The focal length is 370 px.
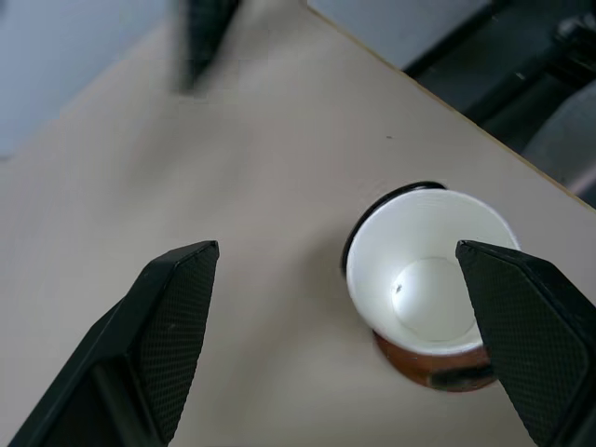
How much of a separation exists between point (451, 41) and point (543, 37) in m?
0.228

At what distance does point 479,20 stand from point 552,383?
118.9 cm

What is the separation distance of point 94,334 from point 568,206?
0.311m

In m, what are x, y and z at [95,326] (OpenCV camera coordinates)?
(-0.036, 0.018, 0.064)

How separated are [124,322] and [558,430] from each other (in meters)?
0.078

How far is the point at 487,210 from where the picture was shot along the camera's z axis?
187 mm

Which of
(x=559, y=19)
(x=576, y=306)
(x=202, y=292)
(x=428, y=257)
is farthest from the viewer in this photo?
(x=559, y=19)

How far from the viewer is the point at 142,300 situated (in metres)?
0.067

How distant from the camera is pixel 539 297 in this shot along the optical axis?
0.068 meters

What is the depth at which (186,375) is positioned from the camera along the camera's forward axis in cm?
7.8

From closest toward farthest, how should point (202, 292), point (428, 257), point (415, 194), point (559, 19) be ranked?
point (202, 292)
point (415, 194)
point (428, 257)
point (559, 19)

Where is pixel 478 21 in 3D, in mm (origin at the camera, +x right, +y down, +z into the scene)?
(492, -561, 994)

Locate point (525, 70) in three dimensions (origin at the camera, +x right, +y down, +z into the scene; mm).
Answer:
(569, -391, 909)

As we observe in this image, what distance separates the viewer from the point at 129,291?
0.070 metres

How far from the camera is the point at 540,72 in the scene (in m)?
0.894

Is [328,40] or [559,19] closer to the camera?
[328,40]

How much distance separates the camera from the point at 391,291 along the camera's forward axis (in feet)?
0.842

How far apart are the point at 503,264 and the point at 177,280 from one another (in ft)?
0.230

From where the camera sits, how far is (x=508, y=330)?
79mm

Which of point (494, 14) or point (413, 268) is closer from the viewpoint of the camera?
point (413, 268)

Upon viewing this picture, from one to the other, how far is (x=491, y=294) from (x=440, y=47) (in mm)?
1106

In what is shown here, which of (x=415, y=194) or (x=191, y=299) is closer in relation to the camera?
(x=191, y=299)

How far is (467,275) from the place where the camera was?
3.95 inches
